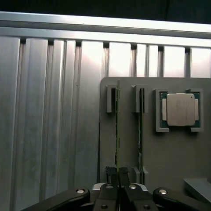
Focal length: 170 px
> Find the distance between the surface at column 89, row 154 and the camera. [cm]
24.1 cm.
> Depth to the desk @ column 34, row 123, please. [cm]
24.3 cm.
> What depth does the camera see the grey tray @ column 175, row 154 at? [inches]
9.3 in.
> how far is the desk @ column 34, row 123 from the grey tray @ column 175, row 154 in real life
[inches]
7.9 in.
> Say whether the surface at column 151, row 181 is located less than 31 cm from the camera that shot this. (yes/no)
Yes.
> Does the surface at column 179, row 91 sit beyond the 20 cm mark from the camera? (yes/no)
Yes.
